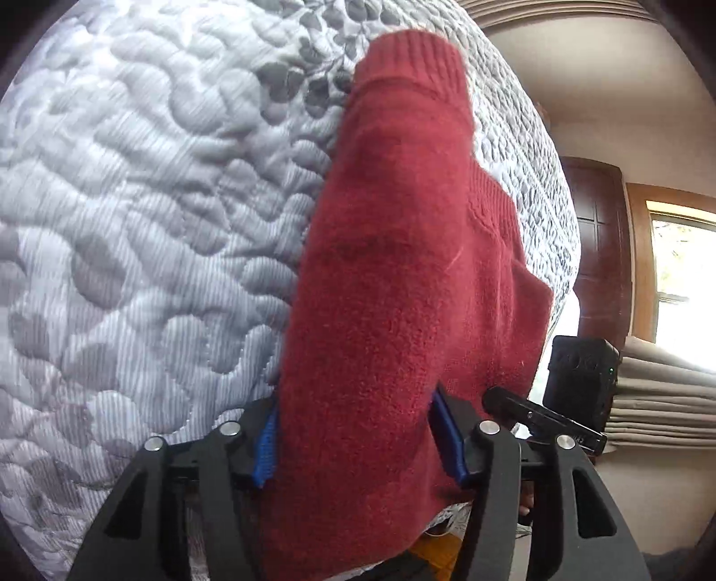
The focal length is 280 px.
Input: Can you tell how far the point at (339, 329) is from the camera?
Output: 94 millimetres
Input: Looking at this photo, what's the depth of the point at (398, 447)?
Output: 94 millimetres
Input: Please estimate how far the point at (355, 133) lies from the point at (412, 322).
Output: 85 millimetres
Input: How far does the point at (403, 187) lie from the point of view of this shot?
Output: 95 millimetres
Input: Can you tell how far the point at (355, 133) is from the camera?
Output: 105 millimetres
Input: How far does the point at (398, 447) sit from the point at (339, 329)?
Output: 51 millimetres
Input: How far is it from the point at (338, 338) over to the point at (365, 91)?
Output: 118 millimetres
